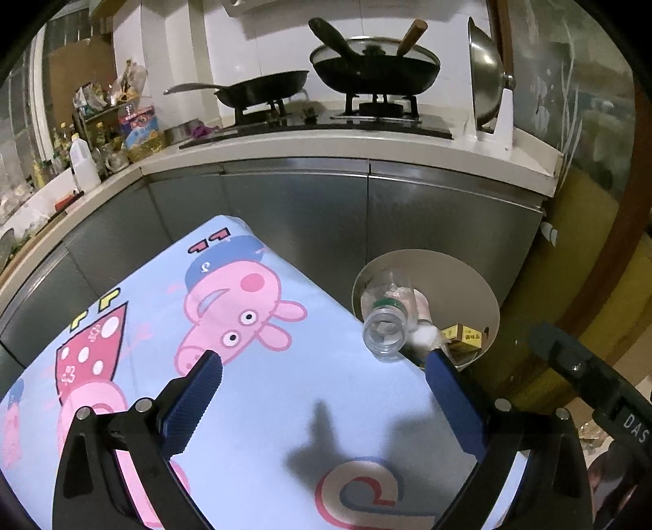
Between pixel 396,487 and the cartoon tablecloth @ 253,408, how far is it in mm? Roughly is fine.
149
What is the distance between the camera and the yellow box in mm? Roughly is fine.
273
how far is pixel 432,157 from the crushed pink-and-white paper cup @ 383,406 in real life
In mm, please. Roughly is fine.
can't see any crushed pink-and-white paper cup
Find a kitchen counter and give the pixel.
326,149
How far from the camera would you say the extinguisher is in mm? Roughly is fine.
no extinguisher in this image
From the camera, how far is pixel 278,117 in mm? Roughly is fine.
550
Next, the distance between pixel 118,239 and the beige bin @ 469,277. In mm, please. Roughly is fine.
967
